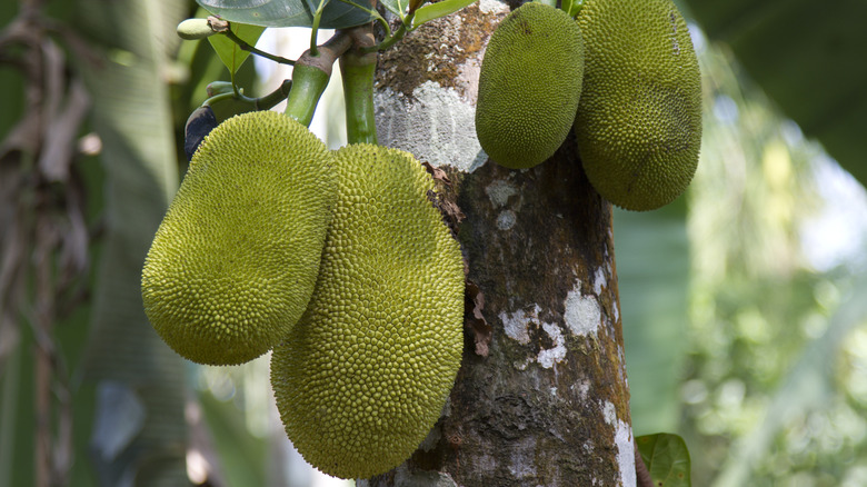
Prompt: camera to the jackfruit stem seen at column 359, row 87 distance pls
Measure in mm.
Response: 1301 millimetres

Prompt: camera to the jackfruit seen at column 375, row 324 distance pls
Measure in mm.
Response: 1119 millimetres

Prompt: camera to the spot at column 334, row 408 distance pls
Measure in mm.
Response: 1110 millimetres

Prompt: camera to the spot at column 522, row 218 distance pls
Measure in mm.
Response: 1281 millimetres

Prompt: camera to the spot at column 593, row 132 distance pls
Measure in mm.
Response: 1268 millimetres

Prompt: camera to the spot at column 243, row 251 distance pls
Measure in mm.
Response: 1085 millimetres

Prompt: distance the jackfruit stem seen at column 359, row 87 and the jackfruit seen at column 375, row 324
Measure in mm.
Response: 310 millimetres

